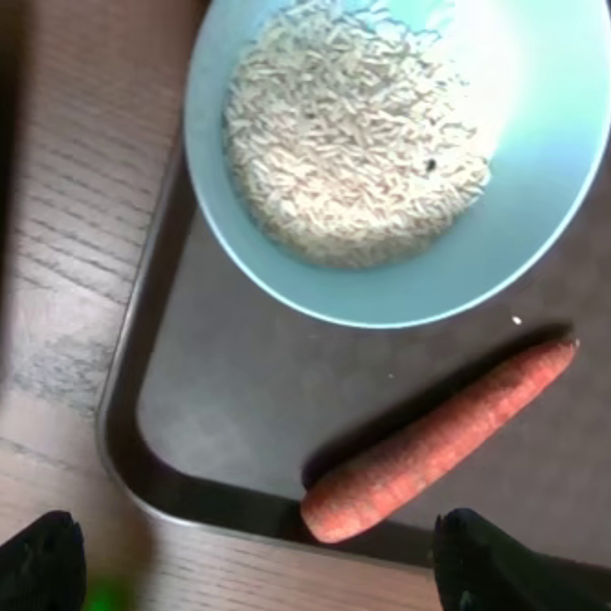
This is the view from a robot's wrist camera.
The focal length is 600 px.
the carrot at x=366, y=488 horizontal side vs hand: right
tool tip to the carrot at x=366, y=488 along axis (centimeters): 11.8
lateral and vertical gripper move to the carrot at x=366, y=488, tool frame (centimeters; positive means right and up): [4.6, -9.1]
